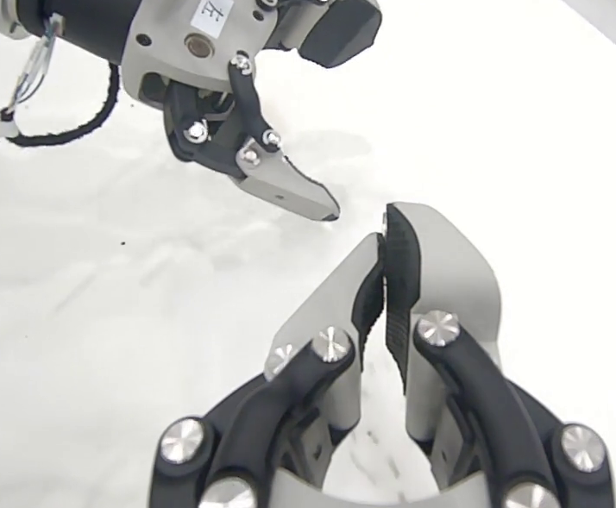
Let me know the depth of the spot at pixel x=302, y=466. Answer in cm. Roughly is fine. ~8 cm.
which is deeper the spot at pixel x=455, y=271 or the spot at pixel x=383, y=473 The spot at pixel x=383, y=473.
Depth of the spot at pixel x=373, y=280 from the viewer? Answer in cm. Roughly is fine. ~11 cm.
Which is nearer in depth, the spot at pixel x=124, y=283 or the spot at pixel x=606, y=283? The spot at pixel x=606, y=283.
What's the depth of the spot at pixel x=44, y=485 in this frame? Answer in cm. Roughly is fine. ~21 cm.
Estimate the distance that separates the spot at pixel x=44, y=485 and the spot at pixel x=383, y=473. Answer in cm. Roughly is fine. ~16 cm.
